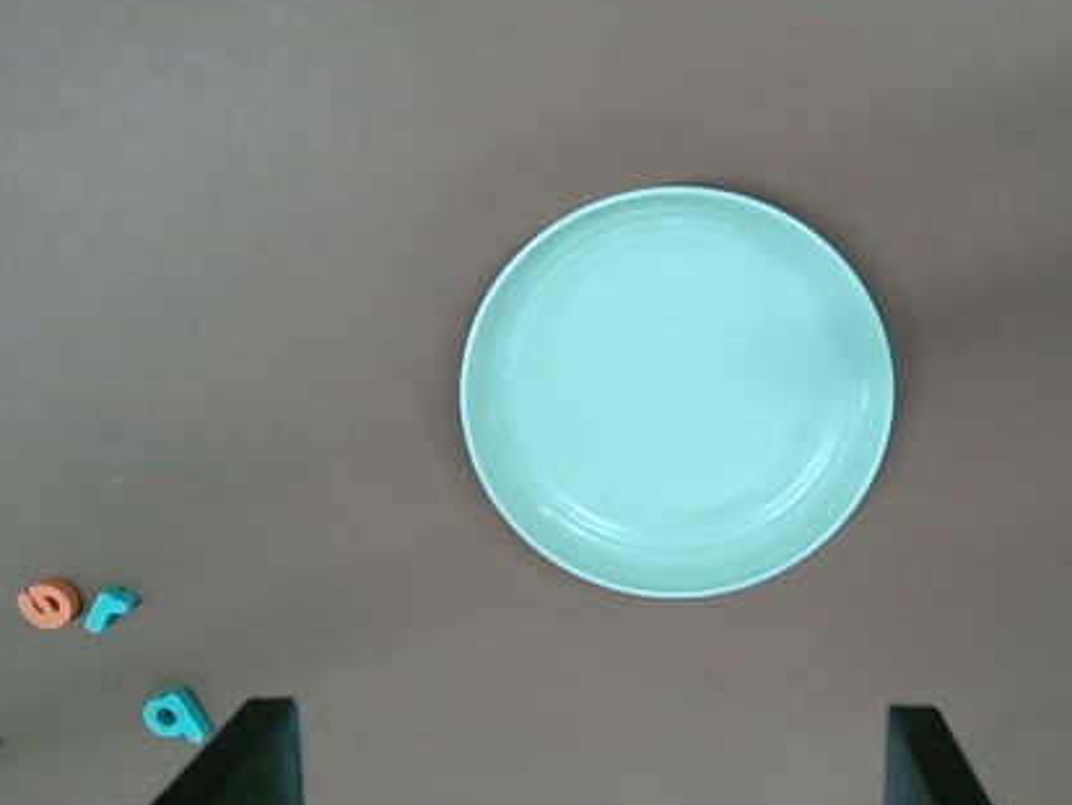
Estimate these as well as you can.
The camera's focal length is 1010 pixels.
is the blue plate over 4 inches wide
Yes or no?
Yes
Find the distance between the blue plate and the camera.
Approximately 18.9 inches
